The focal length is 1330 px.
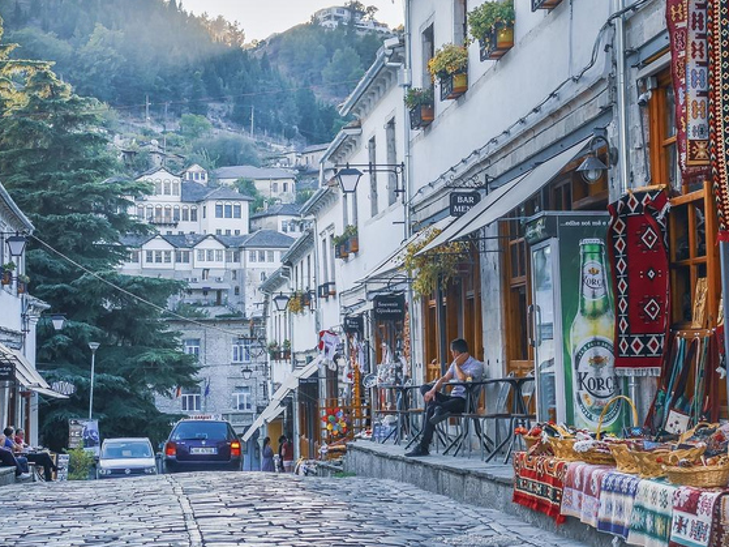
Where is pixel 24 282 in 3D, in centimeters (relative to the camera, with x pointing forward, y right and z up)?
(3792, -973, -26)

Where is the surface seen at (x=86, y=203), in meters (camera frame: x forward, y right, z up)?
(47.65, -9.98, 2.53)

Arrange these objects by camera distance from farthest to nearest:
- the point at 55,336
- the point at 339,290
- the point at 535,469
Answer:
the point at 55,336 → the point at 339,290 → the point at 535,469

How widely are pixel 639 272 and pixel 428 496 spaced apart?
4.20m

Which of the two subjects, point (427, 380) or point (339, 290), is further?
point (339, 290)

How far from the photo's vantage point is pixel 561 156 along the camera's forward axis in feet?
43.1

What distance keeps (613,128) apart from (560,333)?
2.01 m

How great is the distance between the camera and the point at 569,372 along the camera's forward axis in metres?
11.8

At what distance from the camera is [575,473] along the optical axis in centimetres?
965

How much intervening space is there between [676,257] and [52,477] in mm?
19292

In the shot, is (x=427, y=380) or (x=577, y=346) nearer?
(x=577, y=346)

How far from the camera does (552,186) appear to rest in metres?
15.2

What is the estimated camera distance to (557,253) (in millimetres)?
11729

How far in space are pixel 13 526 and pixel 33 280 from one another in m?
35.8

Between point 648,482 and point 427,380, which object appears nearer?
point 648,482

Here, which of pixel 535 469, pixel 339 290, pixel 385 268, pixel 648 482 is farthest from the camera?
pixel 339 290

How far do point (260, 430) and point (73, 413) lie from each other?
16.5 m

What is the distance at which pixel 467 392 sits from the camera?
52.6 ft

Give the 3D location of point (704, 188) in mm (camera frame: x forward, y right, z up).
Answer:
(10500, 2688, 670)

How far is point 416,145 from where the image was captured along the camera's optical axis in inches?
909

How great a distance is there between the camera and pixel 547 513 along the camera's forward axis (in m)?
10.3

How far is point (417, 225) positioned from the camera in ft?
74.1

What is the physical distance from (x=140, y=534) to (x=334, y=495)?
160 inches
